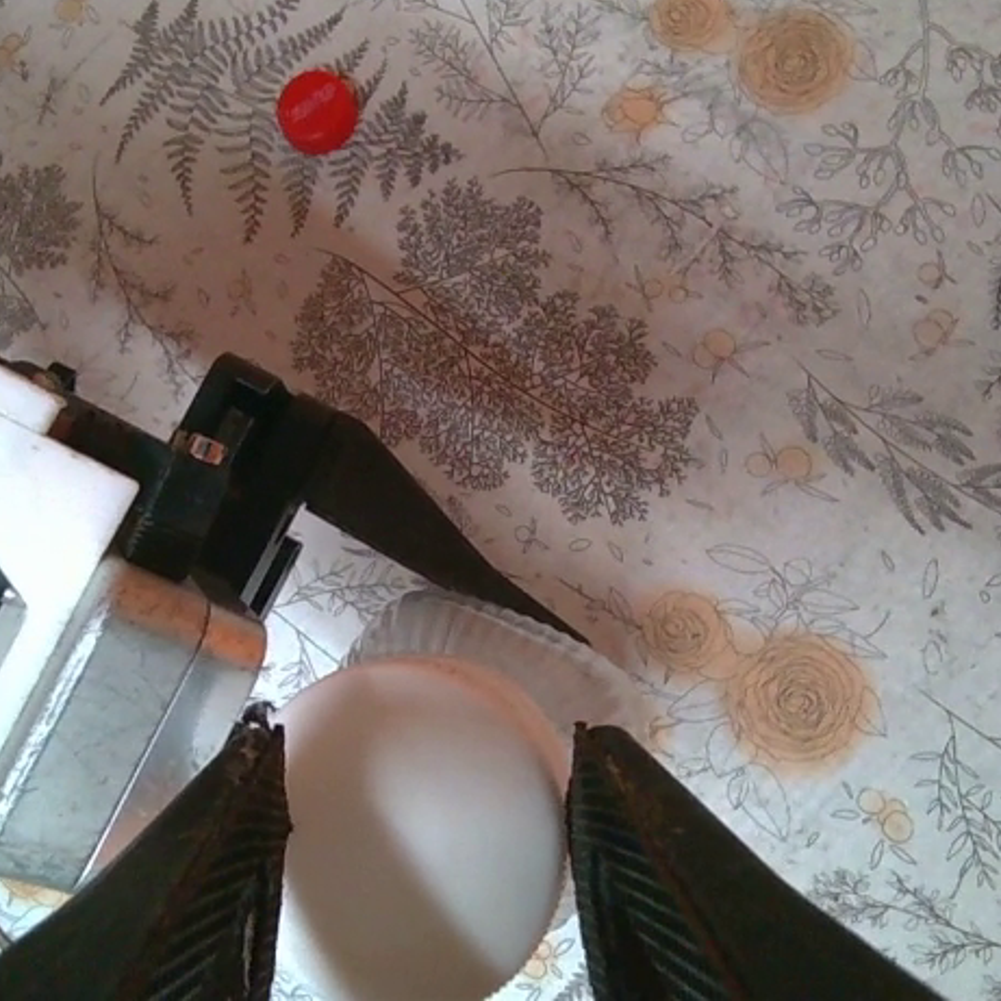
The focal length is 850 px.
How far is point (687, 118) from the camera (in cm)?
30.1
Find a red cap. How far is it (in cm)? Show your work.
Position in the image: (318, 109)
Edge pixels: (317, 68), (317, 155)
Apparent span = 155 − 68 = 87 px
Actual span ≈ 3.2 cm
Depth = focal length × actual span ÷ apparent span = 850 × 3.2 ÷ 87 = 31.3 cm
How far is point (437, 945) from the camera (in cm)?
9.9
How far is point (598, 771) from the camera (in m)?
0.08
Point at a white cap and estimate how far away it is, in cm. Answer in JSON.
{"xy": [422, 806], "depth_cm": 10.1}
